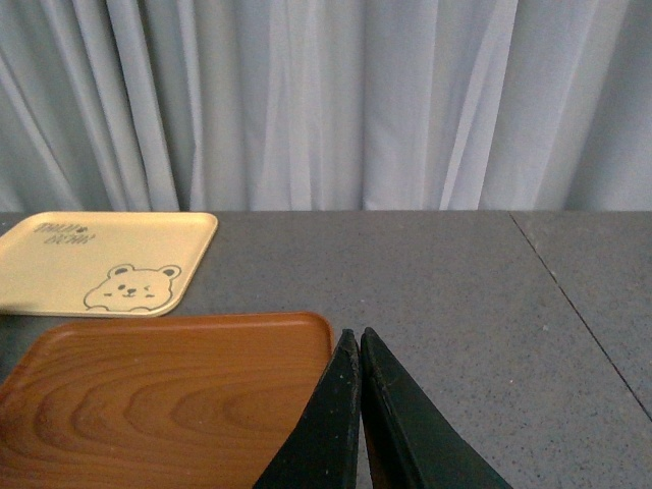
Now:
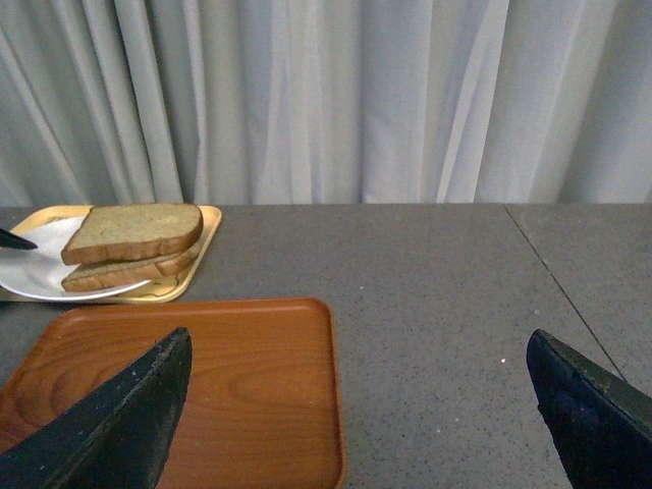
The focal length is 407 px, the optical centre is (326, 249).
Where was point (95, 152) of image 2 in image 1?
[88, 156]
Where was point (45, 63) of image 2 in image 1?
[35, 65]
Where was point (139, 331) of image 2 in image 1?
[129, 347]
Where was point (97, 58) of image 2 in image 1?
[88, 60]
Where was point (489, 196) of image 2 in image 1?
[494, 201]
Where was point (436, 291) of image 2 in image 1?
[440, 305]
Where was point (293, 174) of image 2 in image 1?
[292, 180]
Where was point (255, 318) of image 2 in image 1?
[251, 333]
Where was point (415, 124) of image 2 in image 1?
[418, 130]
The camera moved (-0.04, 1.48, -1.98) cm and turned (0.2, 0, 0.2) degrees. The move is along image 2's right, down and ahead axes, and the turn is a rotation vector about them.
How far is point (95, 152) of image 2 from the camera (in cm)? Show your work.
Same point in image 1: (88, 156)
Lens distortion: small
Without the rotation = (88, 156) rotated by (-0.2, 0, -0.2) degrees = (88, 158)
Parallax in x = 88 - 95 = -7 px, too small to triangulate
Depth by eye ≈ 65.2 cm
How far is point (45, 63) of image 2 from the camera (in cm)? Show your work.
Same point in image 1: (35, 65)
Lens distortion: small
Without the rotation = (35, 65) rotated by (-0.2, 0, -0.2) degrees = (35, 68)
Parallax in x = 35 - 45 = -10 px
Pixels from centre = 35 - 326 = -291 px
Depth = (focal length * move right - pixels from centre * move ahead) / parallax = (407 * (-0.04) - (-291) * (-1.98)) / (-10) = (-16.28 - 576.18) / (-10) = -592.46 / (-10) = 59.2 cm
